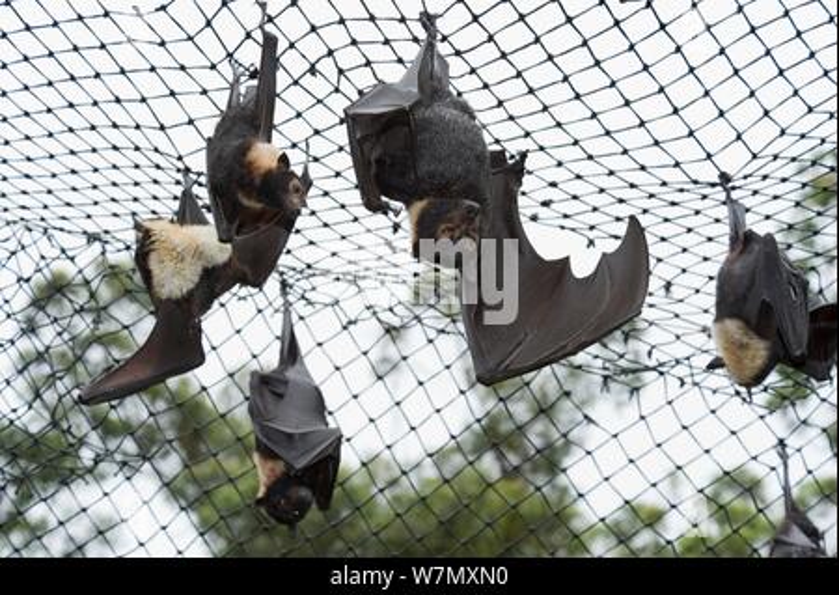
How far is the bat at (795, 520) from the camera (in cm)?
432.0
